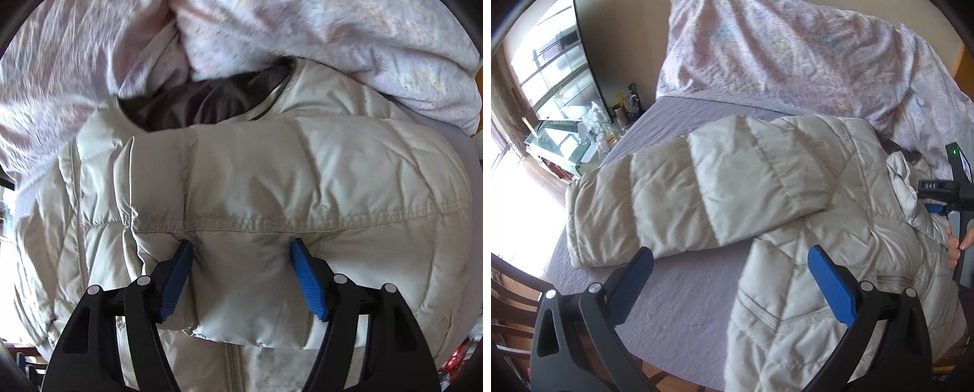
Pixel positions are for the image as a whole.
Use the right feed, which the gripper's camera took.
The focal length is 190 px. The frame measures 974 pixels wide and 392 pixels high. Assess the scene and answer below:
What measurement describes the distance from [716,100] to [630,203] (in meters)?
0.285

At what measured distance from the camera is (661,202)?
222 mm

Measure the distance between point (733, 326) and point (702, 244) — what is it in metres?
0.098

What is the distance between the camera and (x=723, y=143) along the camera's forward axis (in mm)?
255

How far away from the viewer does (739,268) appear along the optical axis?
8.26 inches

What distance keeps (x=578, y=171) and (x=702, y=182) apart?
860 mm

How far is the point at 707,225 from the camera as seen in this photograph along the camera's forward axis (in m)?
0.212

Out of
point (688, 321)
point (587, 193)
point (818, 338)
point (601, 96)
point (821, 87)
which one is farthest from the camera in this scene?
point (601, 96)

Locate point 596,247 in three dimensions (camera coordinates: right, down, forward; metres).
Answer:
(-0.174, 0.066, 0.187)

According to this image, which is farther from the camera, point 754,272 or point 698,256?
point 698,256

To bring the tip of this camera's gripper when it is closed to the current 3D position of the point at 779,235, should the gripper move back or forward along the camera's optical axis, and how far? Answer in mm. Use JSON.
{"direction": "forward", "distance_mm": 67}

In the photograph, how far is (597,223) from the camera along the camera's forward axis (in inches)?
7.82

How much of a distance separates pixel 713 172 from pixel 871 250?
222mm

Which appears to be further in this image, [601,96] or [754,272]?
[601,96]

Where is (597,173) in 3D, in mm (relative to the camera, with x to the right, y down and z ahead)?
(-212, -36, 238)

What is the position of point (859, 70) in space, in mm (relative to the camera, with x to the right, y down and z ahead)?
(272, -269, 253)

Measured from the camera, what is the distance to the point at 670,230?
0.678 feet

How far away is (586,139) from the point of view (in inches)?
23.72

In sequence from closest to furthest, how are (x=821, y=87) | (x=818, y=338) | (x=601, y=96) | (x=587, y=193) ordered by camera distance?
(x=818, y=338) < (x=587, y=193) < (x=821, y=87) < (x=601, y=96)

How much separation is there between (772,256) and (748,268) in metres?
0.028

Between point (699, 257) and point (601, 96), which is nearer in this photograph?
point (699, 257)

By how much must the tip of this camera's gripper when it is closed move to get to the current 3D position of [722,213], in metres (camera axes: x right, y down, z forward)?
(-0.009, -0.015, 0.083)

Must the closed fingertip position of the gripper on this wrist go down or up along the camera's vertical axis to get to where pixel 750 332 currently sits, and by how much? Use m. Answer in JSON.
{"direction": "down", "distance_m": 0.101}

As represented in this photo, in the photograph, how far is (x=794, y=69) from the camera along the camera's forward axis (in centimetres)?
30.1

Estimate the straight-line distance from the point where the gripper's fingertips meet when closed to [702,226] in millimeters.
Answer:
87

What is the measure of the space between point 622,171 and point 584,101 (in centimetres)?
72.7

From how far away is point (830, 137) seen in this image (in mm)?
293
